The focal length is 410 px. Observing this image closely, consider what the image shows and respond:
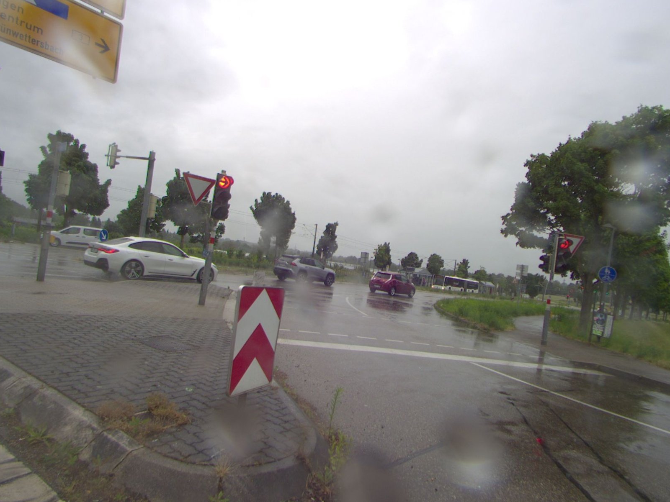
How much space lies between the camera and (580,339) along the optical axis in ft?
55.2

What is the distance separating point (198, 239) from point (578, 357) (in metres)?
56.6

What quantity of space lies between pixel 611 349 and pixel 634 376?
598 centimetres

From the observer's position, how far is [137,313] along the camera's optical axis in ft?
26.7

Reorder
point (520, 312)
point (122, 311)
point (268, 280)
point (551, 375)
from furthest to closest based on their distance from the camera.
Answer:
1. point (520, 312)
2. point (268, 280)
3. point (551, 375)
4. point (122, 311)

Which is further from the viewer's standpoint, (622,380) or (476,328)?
(476,328)

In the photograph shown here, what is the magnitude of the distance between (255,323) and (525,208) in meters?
14.9

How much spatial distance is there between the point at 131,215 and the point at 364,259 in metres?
33.3

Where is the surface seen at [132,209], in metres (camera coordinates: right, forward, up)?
(-27.34, 56.25, 5.36)

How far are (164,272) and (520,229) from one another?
1698 centimetres

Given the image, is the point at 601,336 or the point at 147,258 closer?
the point at 147,258

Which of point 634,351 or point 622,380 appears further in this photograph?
point 634,351

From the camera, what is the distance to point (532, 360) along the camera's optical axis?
1010cm

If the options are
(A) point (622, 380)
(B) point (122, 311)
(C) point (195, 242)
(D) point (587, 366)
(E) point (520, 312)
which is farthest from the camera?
(C) point (195, 242)

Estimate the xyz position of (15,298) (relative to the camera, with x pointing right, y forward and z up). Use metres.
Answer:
(-5.93, 7.71, -0.86)

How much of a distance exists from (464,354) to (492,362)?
710 millimetres

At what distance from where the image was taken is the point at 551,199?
18424 millimetres

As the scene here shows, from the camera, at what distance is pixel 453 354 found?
9.26m

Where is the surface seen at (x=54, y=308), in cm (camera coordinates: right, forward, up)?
(-497, 737, -98)

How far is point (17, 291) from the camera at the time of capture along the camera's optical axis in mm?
8411

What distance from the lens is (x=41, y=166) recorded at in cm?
3715

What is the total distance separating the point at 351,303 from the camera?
1818 cm

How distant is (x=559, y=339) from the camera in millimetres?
15910
